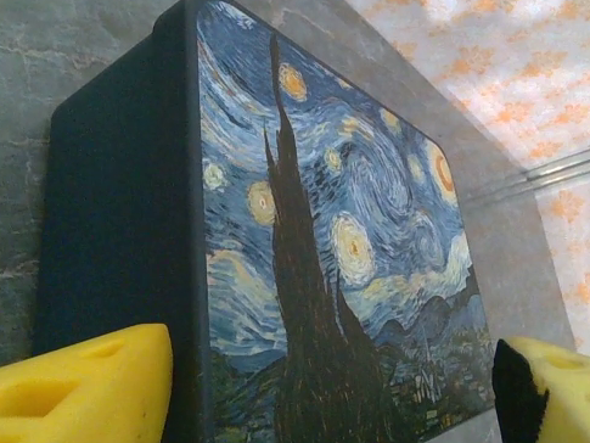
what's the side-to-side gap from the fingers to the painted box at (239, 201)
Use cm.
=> 2.3 to the left
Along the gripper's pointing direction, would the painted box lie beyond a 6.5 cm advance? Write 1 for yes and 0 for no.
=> 0
